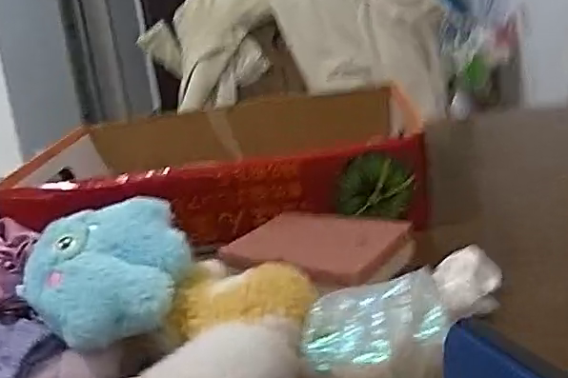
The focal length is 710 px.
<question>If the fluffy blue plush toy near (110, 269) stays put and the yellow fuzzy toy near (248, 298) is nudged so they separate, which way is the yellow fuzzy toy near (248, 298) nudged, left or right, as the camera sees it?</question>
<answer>Right.</answer>
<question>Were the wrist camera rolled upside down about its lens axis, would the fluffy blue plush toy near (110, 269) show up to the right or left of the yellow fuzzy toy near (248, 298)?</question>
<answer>Right.</answer>
